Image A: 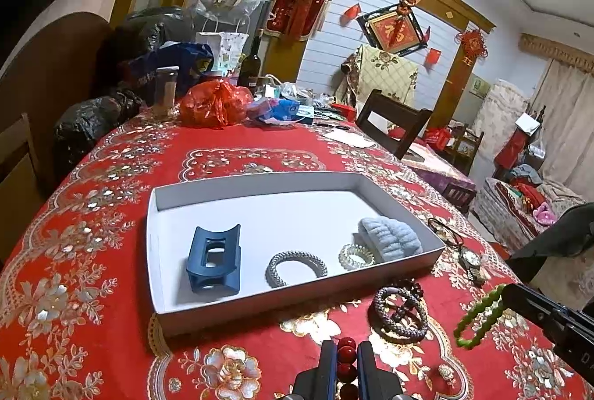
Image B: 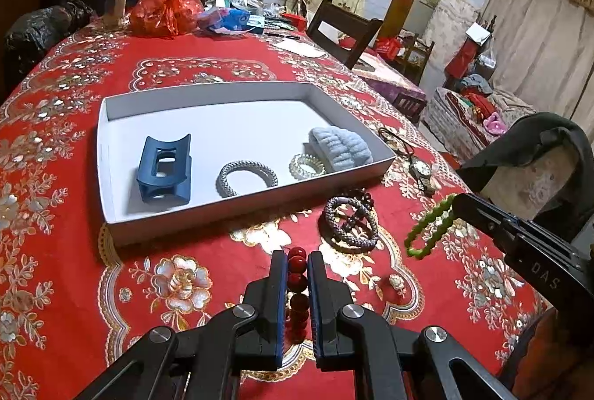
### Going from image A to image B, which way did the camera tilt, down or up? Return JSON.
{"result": "down"}

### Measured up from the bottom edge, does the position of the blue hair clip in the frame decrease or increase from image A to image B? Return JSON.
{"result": "increase"}

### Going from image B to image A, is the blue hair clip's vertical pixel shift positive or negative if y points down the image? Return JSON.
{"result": "positive"}

